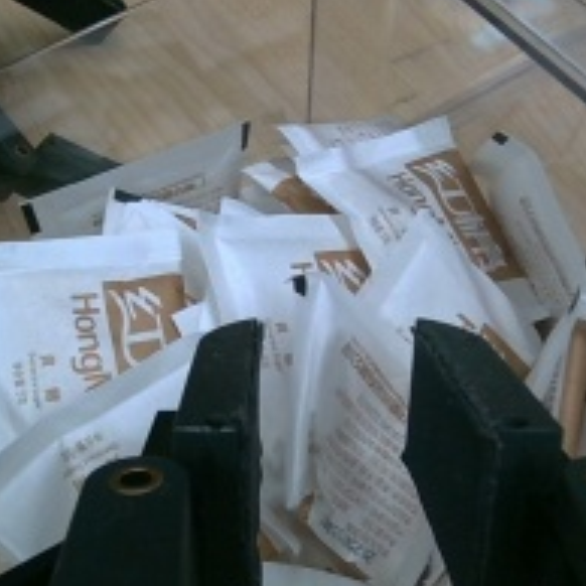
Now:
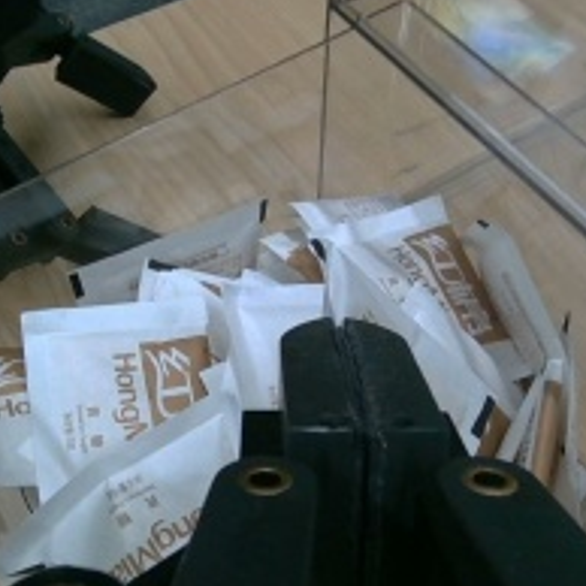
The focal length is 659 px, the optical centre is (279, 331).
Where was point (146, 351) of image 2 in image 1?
[110, 291]
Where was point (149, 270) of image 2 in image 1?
[114, 201]
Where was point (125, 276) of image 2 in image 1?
[87, 208]
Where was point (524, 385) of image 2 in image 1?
[541, 328]
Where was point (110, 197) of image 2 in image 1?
[69, 121]
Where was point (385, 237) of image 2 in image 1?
[383, 163]
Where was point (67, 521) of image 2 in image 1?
[13, 487]
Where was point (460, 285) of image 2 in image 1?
[470, 216]
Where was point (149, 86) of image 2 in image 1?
[117, 6]
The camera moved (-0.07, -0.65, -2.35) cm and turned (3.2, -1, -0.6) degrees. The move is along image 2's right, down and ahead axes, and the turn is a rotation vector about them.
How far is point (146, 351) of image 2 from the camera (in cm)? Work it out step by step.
In image 1: (110, 291)
Lens distortion: small
With the camera's turn undone = (110, 291) rotated by (-3.2, 1, 0.6) degrees = (123, 326)
Shift in y = 326 - 351 = -25 px
Pixels from centre = 326 - 331 = -5 px
Depth = (focal length * move down - pixels from centre * move ahead) / shift = (659 * (-0.65) - (-5) * (-2.35)) / (-25) = (-428.35 - 11.75) / (-25) = -440.1 / (-25) = 17.6 cm
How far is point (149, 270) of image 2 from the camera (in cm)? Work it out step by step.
In image 1: (114, 201)
Lens distortion: small
With the camera's turn undone = (114, 201) rotated by (-3.2, 1, 0.6) degrees = (129, 238)
Shift in y = 238 - 270 = -32 px
Pixels from centre = 238 - 331 = -93 px
Depth = (focal length * move down - pixels from centre * move ahead) / shift = (659 * (-0.65) - (-93) * (-2.35)) / (-32) = (-428.35 - 218.55) / (-32) = -646.9 / (-32) = 20.2 cm
